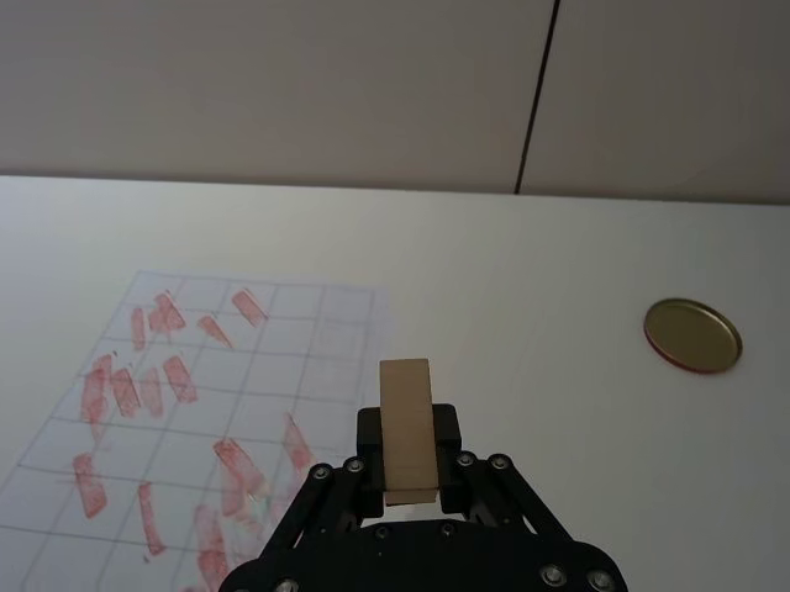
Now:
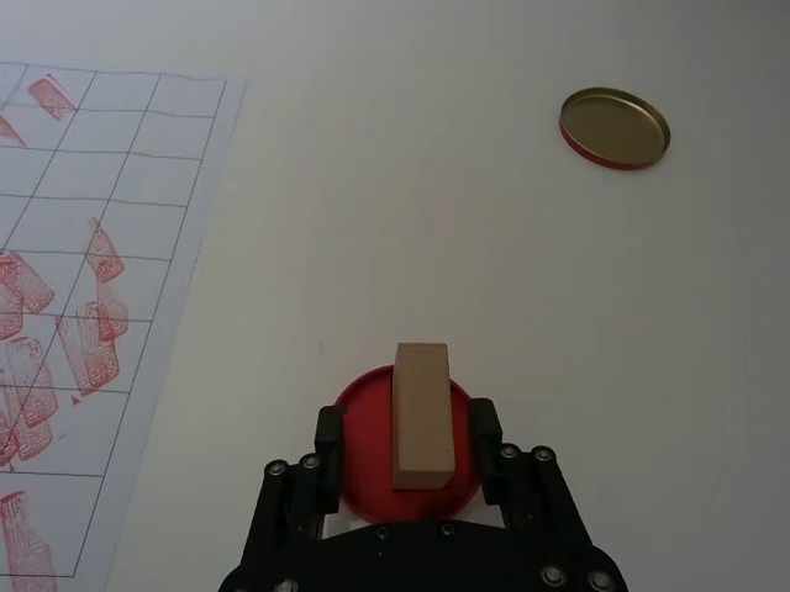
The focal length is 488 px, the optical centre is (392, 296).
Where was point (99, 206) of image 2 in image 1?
[290, 402]
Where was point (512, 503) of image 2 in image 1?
on the gripper
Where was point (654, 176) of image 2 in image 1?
[730, 380]
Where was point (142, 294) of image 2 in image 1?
hidden
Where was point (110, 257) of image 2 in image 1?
[301, 446]
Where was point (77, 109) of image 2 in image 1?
[267, 316]
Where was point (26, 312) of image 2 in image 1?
[245, 492]
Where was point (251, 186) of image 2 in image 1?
hidden
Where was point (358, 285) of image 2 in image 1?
hidden
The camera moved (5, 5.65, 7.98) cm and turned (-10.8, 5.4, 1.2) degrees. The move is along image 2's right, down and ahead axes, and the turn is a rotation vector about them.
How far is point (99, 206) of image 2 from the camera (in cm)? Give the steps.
Same point in image 1: (290, 402)
Lens distortion: small
Without the rotation = (290, 402) rotated by (10.8, -5.4, -1.2) degrees = (245, 312)
Shift in x = 245 - 99 = 146 px
Pixels from centre = 245 - 392 = -147 px
Depth = (focal length · move right - pixels from centre · move ahead) / shift = (488 · 5 - (-147) · 7.98) / 146 = (2440 - (-1173.06)) / 146 = 3613.06 / 146 = 24.7 cm
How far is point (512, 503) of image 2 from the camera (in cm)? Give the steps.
Same point in image 1: it moves with the camera, so can't triangulate
Estimated depth ≈ 13.6 cm
